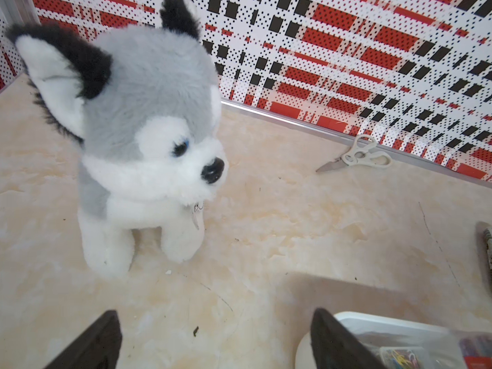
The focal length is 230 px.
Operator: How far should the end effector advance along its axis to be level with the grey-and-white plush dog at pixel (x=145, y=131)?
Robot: roughly 6.6 cm
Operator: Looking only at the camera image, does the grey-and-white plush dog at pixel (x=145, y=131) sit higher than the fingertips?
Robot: yes
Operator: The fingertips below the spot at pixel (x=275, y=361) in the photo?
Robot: no
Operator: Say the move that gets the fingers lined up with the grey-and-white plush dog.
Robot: 3.8 cm left / 5.8 cm up
